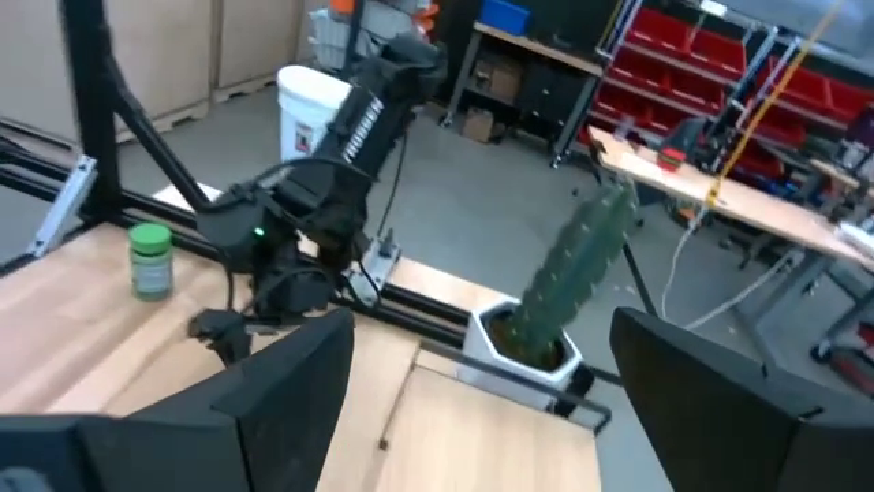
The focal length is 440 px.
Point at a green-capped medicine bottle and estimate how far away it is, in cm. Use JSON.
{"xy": [150, 237], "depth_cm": 55.9}
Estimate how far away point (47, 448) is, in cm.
3.5
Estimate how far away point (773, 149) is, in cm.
383.1
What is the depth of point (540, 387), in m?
0.500
